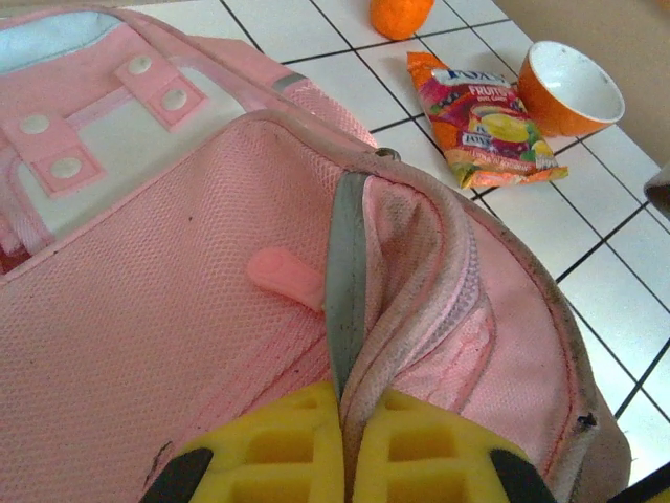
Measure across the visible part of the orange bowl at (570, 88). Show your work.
Real size ≈ 11.5 cm
Edge pixels: (534, 44), (596, 133)
Size in the image = √((596 − 534)² + (133 − 44)²) = 108 px
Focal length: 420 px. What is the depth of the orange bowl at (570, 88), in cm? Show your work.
Distance from the camera = focal length × real size ÷ size in the image = 420 × 11.5 ÷ 108 = 44.7 cm
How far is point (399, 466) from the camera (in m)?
0.059
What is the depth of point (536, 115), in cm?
42.6
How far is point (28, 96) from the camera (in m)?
0.211
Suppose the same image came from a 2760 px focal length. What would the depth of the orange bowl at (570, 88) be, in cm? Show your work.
Distance from the camera = focal length × real size ÷ size in the image = 2760 × 11.5 ÷ 108 = 293.9 cm
